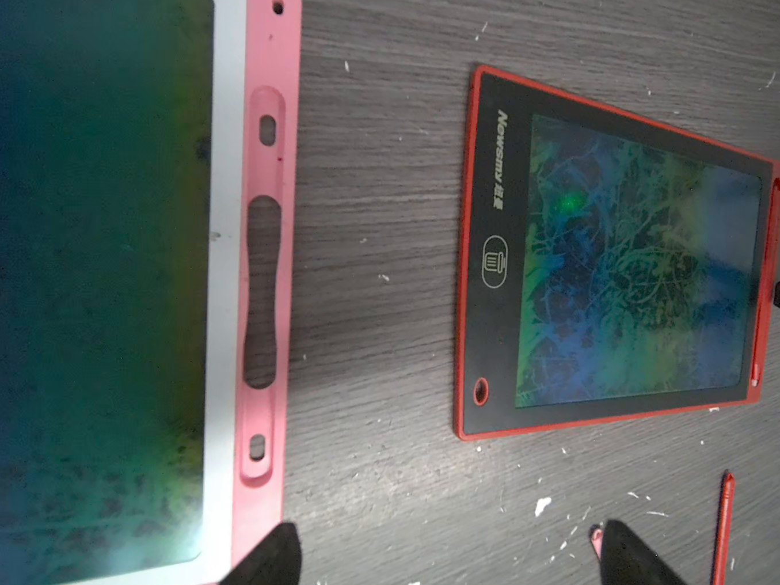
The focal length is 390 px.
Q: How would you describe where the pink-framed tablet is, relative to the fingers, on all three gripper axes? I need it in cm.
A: 10 cm left, then 9 cm up, then 6 cm forward
